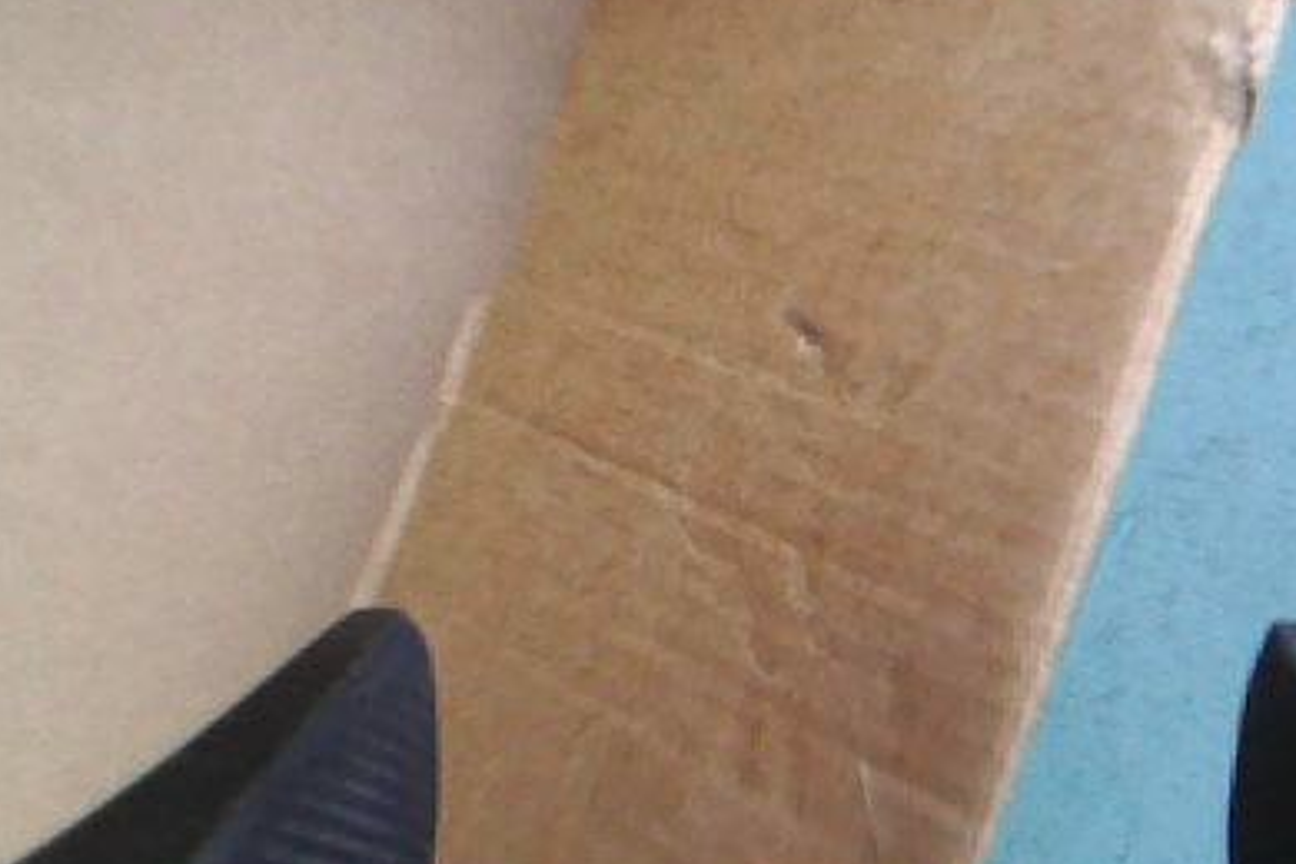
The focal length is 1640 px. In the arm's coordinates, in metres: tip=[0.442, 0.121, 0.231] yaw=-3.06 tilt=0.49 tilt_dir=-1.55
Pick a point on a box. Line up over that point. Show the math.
Box: pixel (510, 111)
Where the gripper would land: (815, 671)
Error right in the picture ~ -0.049 m
Error up in the picture ~ 0.081 m
Picture right, in the arm's axes = (cos(yaw), sin(yaw)) = (cos(-3.06), sin(-3.06)) = (-0.997, -0.082)
Picture up, in the arm's axes = (-sin(yaw), cos(yaw)) = (0.082, -0.997)
Move = error right * picture right + error up * picture up = -0.049 * (-0.997, -0.082) + 0.081 * (0.082, -0.997) = (0.055, -0.077) m
Goal = tip + move = (0.442, 0.121) + (0.055, -0.077) = (0.497, 0.044) m
Distance to move = sqrt(0.055**2 + (-0.077)**2) = 0.095 m
Lined up already (within 0.02 m)? 0.095 >= 0.02, so no
